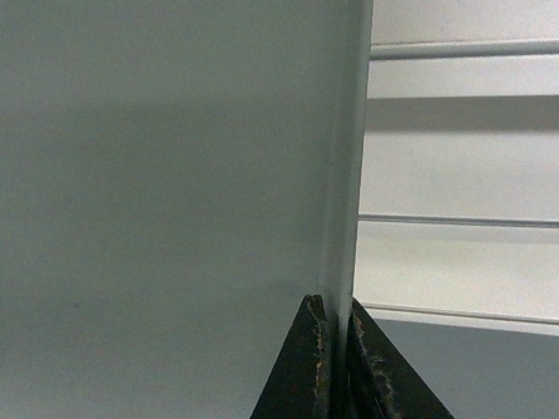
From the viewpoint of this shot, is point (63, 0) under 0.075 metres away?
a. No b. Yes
a.
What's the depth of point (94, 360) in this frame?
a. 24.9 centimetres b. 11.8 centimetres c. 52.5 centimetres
b.
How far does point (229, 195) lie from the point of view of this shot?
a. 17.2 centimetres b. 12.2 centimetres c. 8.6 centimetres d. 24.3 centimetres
b.
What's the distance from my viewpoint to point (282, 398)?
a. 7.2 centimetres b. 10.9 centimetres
a.
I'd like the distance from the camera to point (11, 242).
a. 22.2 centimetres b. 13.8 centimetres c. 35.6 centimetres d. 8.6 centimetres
b.
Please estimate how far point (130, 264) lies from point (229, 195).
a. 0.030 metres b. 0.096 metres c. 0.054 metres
a.
